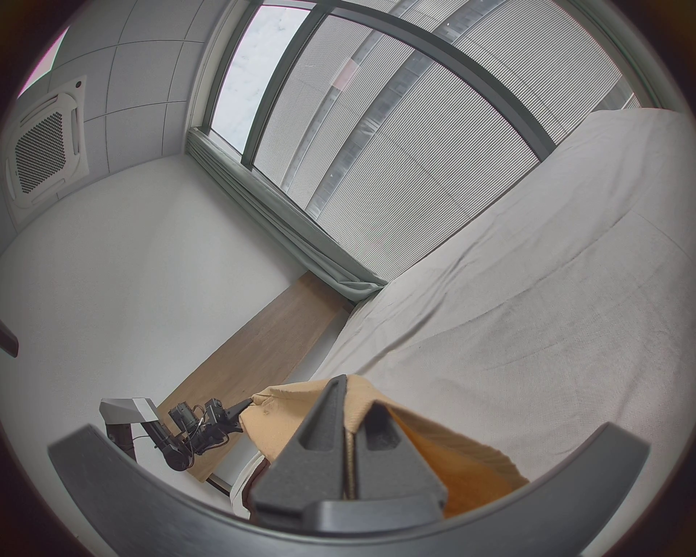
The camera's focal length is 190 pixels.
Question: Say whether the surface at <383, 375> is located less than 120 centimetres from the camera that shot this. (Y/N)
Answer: Y

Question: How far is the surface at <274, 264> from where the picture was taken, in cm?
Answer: The camera is 139.5 centimetres from the surface at <274, 264>.

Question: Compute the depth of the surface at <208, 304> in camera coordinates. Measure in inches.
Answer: Roughly 38.1 inches.

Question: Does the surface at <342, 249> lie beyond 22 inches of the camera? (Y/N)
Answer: Y

